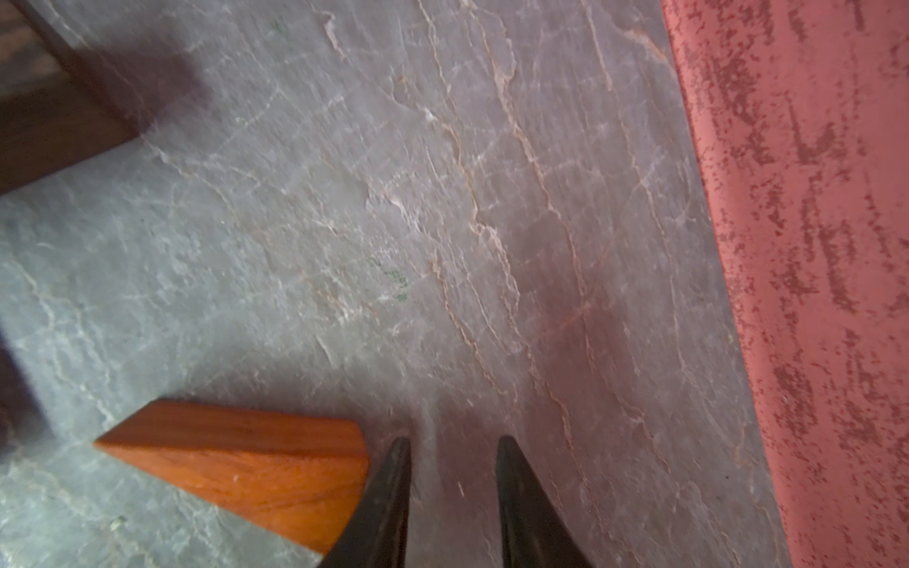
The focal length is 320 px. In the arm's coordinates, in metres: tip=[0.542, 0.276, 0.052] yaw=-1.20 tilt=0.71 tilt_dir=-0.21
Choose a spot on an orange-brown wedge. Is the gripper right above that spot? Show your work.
Orange-brown wedge: pixel (256, 462)
Where the gripper would land: (416, 426)
Offset right in the picture ≈ -0.051 m
Offset up in the picture ≈ 0.006 m (measured parallel to the ground, though from here the point appears below the landing spot)
Picture right, in the arm's axes = (cos(yaw), sin(yaw)) = (cos(-1.20), sin(-1.20)) = (0.362, -0.932)
Picture up, in the arm's axes = (-sin(yaw), cos(yaw)) = (0.932, 0.362)
Move = offset right × picture right + offset up × picture up = -0.051 × (0.362, -0.932) + 0.006 × (0.932, 0.362) = (-0.013, 0.050) m
Target = tip + move = (0.542, 0.276) + (-0.013, 0.050) = (0.529, 0.326) m
Distance to move = √((-0.013)² + 0.050²) = 0.052 m
Lined up (within 0.02 m)? 0.052 ≥ 0.02, so no
